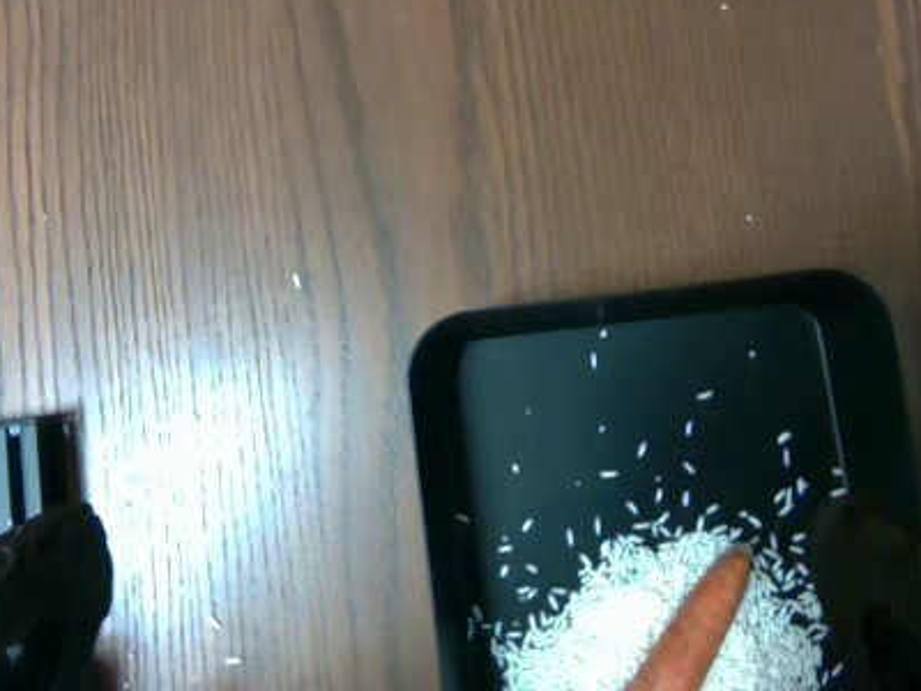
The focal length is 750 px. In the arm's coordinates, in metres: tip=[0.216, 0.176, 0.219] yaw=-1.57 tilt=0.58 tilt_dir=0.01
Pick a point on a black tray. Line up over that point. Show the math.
Black tray: pixel (779, 342)
Spot straight below the gripper: (455, 423)
Offset right in the image ≈ 0.139 m
Offset up in the image ≈ 0.036 m
Image right, in the arm's axes = (cos(yaw), sin(yaw)) = (cos(-1.57), sin(-1.57)) = (0.001, -1.000)
Image up, in the arm's axes = (-sin(yaw), cos(yaw)) = (1.000, 0.001)
Move = offset right × image right + offset up × image up = 0.139 × (0.001, -1.000) + 0.036 × (1.000, 0.001) = (0.036, -0.139) m
Target = tip + move = (0.216, 0.176) + (0.036, -0.139) = (0.252, 0.037) m
Distance to move = √(0.036² + (-0.139)²) = 0.144 m
Lined up already (within 0.02 m)? 0.144 ≥ 0.02, so no
